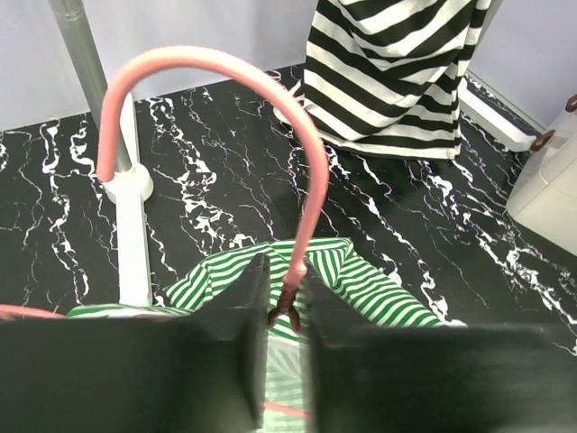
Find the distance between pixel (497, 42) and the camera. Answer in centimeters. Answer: approximately 70.8 cm
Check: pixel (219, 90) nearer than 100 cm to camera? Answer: yes
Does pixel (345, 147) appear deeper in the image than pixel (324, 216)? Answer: yes
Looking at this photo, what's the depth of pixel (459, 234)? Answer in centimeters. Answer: approximately 47.8 cm
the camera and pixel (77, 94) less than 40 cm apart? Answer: no
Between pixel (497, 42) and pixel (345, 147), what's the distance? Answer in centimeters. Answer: approximately 44.6 cm
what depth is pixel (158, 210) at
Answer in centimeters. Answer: approximately 45.7 cm
